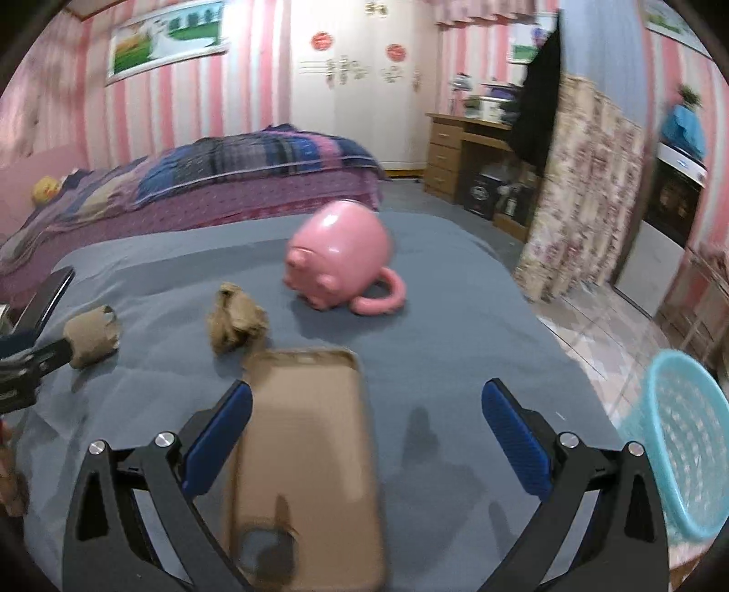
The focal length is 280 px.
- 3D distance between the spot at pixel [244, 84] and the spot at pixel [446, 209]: 235 cm.
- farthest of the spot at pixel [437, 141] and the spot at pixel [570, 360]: The spot at pixel [437, 141].
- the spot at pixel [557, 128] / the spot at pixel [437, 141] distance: 155 cm.
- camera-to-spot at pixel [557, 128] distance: 67 cm.
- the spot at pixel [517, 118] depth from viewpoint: 125 cm.
